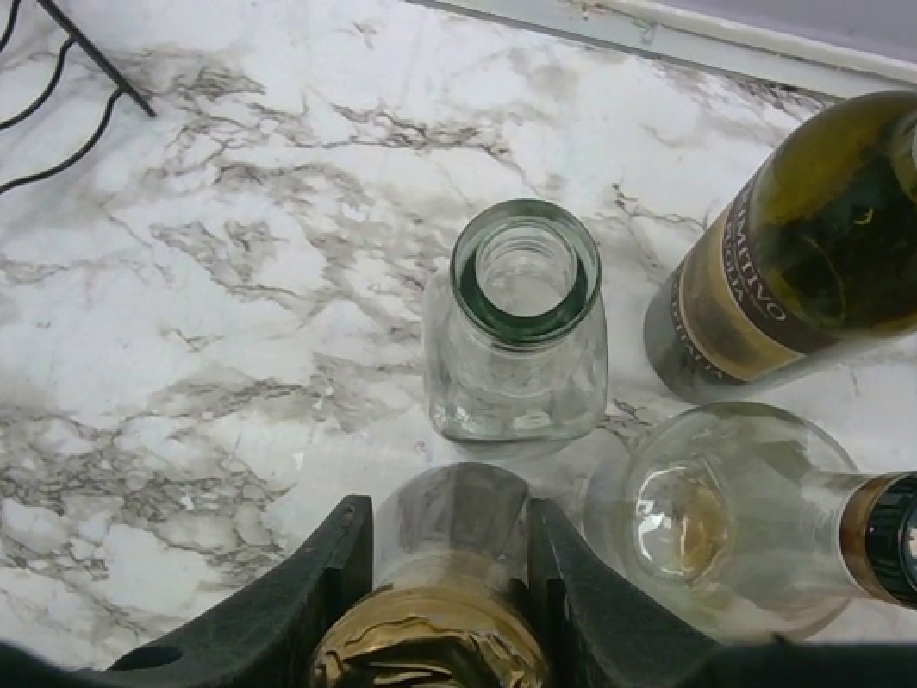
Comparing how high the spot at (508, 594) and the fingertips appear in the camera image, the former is lower.
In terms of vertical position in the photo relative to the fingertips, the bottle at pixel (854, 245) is further up.
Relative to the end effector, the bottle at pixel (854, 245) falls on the right.
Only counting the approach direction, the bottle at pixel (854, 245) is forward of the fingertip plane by 88 mm.
